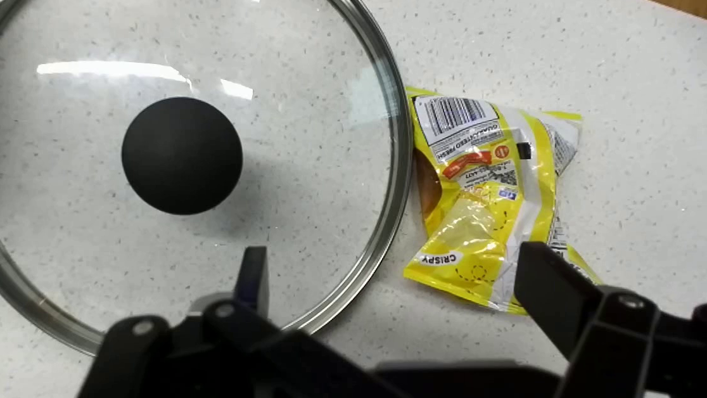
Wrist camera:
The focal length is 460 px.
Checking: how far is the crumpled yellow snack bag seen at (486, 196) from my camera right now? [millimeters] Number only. 279
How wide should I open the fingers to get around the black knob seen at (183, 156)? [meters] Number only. 0.058
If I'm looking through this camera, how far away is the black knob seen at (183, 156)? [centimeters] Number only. 22.7
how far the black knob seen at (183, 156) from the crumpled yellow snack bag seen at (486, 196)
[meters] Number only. 0.177
